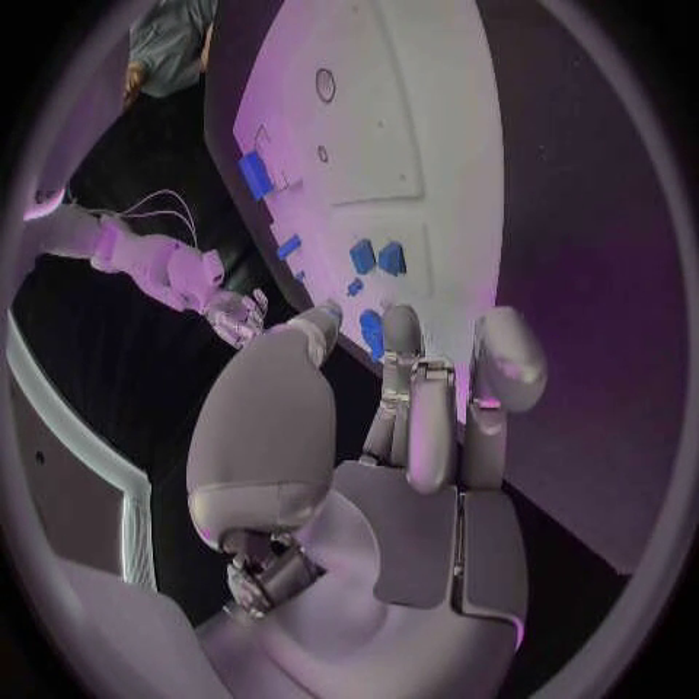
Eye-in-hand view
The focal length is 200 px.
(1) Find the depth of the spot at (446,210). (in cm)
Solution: 10.5 cm.
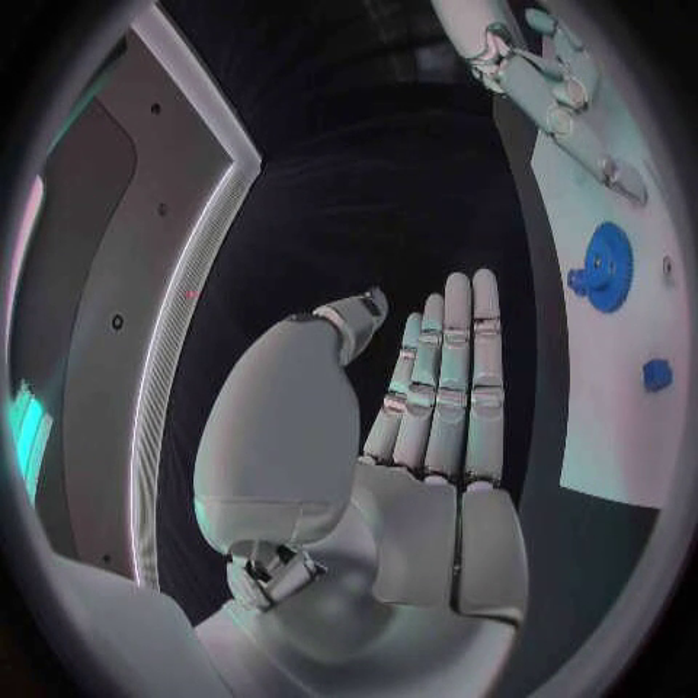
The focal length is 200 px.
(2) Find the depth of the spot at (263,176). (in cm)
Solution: 120.1 cm.
